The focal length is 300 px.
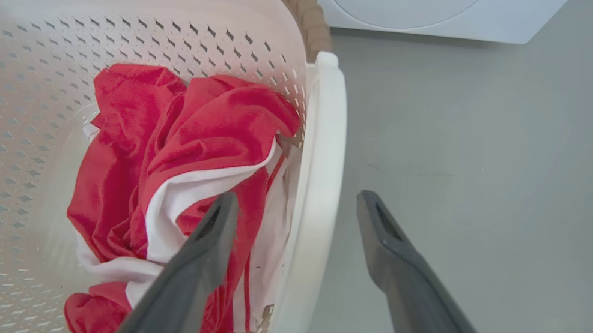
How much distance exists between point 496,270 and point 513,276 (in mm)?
12

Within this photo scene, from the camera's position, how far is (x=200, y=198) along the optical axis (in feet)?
0.462

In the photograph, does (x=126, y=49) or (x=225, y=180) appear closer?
(x=225, y=180)

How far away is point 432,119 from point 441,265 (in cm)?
11.8

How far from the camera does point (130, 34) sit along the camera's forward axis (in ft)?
0.662

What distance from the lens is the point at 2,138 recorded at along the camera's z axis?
0.698 feet

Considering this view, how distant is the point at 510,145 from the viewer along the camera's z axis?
0.236m

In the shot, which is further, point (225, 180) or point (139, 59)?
point (139, 59)

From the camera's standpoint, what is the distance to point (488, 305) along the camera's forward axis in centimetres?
21.0

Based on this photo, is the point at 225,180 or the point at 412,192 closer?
the point at 225,180

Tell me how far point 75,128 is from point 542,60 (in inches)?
16.09

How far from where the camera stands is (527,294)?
0.209 meters

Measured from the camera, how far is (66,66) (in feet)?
0.740

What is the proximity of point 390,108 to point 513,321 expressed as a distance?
18.5 centimetres

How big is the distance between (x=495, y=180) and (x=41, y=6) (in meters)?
0.348

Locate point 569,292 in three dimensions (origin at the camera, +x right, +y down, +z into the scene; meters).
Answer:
(0.196, 0.091, 0.205)

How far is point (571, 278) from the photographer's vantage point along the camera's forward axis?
20.7 centimetres

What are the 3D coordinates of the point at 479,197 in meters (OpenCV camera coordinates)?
(0.143, 0.024, 0.230)

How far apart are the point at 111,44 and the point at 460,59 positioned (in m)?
0.282

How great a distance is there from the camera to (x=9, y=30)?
19.2cm

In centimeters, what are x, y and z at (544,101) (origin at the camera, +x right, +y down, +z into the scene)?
(20.3, -5.4, 24.1)
